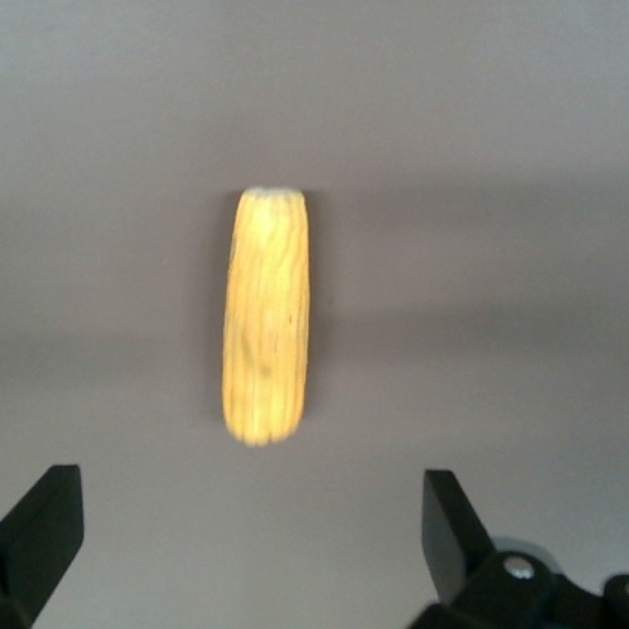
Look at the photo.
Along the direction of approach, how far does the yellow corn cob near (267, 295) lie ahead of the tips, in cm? 16.0
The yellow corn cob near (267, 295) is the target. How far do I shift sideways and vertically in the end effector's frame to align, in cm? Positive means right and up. (-0.3, 2.8)
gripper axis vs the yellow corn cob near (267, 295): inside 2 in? yes
